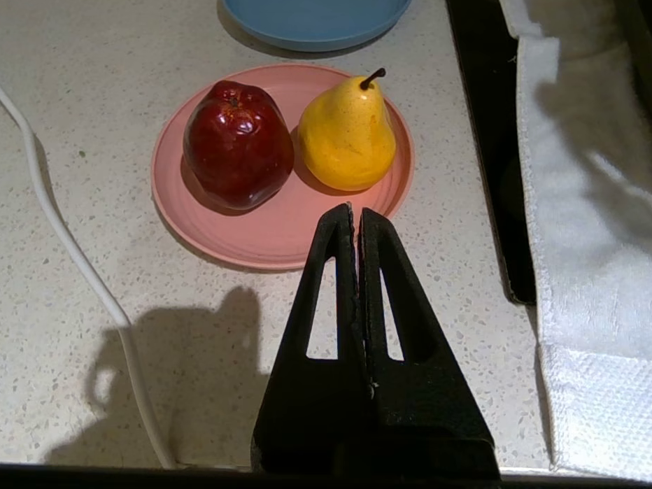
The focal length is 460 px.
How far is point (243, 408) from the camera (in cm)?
27.4
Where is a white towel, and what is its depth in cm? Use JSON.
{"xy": [641, 246], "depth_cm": 30.2}
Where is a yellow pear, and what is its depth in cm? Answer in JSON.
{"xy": [346, 134], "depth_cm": 31.1}
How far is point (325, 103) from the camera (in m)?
0.315
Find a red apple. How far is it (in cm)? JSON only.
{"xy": [237, 140], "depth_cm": 27.9}
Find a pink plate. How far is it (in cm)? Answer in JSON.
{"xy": [259, 239], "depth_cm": 32.9}
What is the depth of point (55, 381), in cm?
28.5
